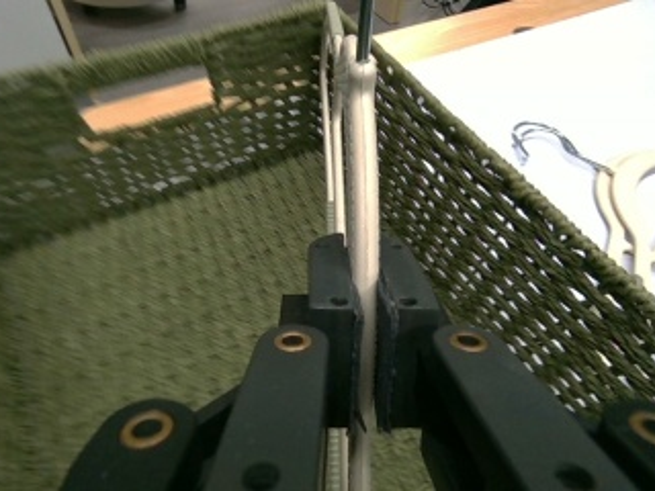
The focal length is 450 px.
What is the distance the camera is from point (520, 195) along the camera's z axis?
0.668 ft

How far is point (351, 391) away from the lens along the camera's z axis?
0.266 feet

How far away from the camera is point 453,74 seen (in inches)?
18.60

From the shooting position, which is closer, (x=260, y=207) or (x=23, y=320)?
(x=23, y=320)

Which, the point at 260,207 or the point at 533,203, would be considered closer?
the point at 533,203

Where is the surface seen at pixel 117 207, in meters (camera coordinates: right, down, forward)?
(-0.153, -0.028, 0.316)

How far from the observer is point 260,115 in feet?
1.077

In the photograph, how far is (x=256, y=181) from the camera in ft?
1.135

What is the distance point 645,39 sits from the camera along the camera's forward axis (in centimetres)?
55.1

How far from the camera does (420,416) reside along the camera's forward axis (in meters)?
0.080

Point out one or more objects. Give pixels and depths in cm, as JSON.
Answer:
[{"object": "thin cream bar", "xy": [363, 162], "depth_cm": 8.9}, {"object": "basket floor", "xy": [160, 307], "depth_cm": 27.7}]

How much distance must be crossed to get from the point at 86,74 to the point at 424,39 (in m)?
0.428

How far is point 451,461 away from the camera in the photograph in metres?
0.068

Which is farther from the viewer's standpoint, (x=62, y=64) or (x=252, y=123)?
(x=252, y=123)

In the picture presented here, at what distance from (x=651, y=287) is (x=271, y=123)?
0.300m

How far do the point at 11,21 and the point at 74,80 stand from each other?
1148 millimetres

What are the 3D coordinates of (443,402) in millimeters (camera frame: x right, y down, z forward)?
(18, 25, 70)

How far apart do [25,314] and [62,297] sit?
22 millimetres
